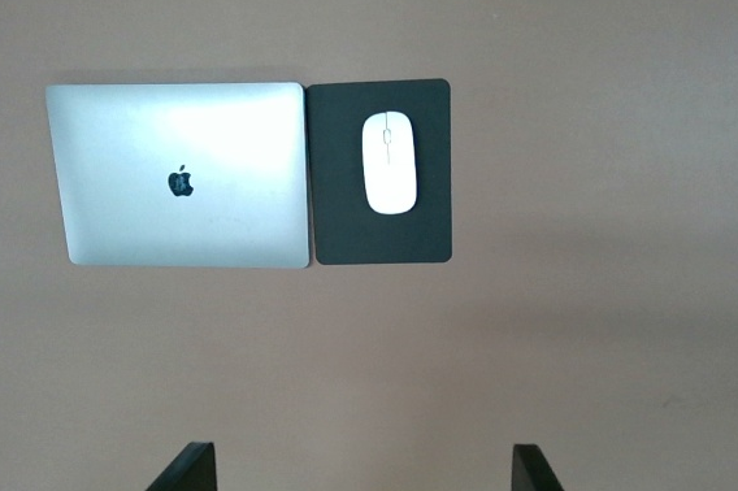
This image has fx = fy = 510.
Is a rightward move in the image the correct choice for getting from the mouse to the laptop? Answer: No.
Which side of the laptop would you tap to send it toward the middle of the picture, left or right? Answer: Left.
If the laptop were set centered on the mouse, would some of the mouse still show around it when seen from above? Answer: No.
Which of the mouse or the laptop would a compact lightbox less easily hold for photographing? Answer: The laptop.
